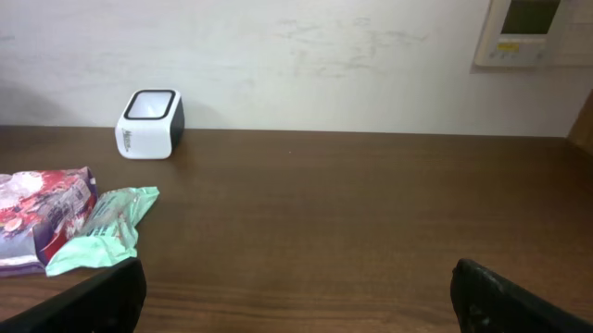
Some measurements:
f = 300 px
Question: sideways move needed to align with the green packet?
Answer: Left 19.1 centimetres

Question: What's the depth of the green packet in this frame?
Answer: 29.5 centimetres

